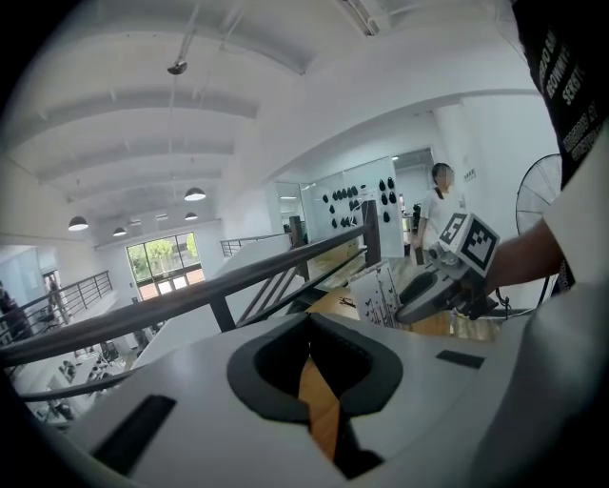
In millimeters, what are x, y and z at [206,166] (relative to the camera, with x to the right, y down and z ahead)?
(-3241, -2512, 3836)

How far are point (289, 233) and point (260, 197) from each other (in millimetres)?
1509

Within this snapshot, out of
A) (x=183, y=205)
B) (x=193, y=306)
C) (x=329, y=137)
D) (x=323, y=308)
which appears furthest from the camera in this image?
(x=183, y=205)

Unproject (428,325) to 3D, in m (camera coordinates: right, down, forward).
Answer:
(0.450, 0.303, 0.388)

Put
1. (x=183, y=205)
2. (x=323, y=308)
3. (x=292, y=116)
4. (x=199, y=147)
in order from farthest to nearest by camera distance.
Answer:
(x=183, y=205)
(x=199, y=147)
(x=292, y=116)
(x=323, y=308)

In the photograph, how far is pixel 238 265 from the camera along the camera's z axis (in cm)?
195.2

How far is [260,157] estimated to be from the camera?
2.734 meters

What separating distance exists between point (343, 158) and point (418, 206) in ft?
11.861

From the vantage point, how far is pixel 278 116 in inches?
83.14

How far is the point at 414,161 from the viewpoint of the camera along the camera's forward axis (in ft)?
14.524

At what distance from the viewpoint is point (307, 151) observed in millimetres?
1912

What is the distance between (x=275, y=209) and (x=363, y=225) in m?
2.634

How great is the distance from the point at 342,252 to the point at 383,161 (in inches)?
98.29

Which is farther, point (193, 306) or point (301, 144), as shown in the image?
point (301, 144)

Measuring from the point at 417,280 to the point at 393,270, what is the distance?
2.791 m

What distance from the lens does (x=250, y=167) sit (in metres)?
3.079

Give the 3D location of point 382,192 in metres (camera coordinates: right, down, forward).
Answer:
(1.803, -1.207, 3.074)

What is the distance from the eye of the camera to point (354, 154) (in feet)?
10.367

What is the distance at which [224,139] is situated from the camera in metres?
3.054

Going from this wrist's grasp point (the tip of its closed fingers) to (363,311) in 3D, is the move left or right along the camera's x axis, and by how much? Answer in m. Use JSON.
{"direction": "right", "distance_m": 0.069}

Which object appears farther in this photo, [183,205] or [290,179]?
[183,205]

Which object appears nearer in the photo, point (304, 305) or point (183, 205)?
point (304, 305)

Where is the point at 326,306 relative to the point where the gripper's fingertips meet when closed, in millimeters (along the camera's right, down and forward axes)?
(96, 262, 564)

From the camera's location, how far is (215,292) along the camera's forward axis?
17.60 inches

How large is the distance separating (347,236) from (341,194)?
3.036 m

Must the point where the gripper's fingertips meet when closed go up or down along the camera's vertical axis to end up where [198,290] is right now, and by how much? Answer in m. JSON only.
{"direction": "down", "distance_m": 0.107}

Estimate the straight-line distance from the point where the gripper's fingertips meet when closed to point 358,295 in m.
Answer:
0.094
